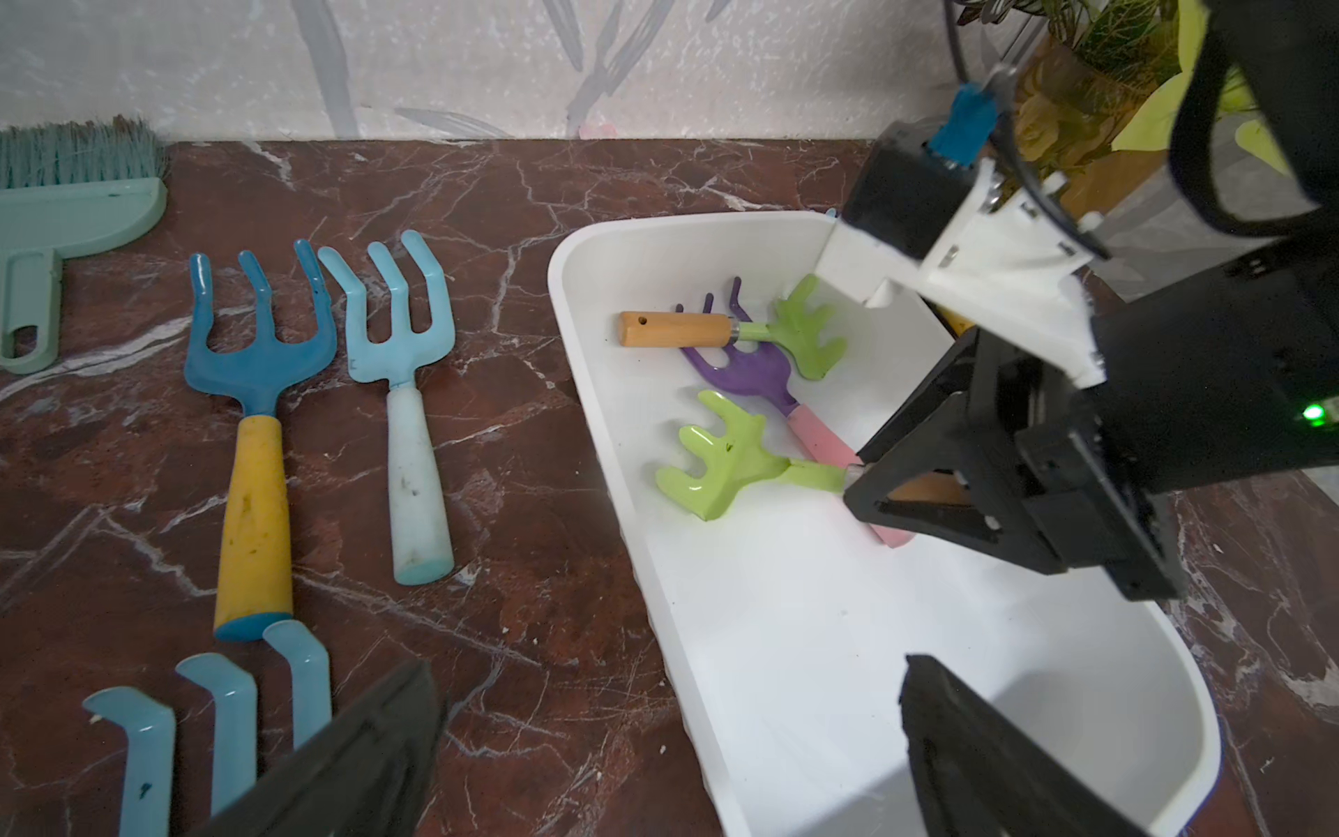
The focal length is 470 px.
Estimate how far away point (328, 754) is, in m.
0.07
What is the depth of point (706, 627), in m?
0.25
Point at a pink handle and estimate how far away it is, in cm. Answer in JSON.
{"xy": [825, 446], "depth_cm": 30.8}
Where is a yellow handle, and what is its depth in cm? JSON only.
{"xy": [253, 602], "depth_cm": 19.3}
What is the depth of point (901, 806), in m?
0.23
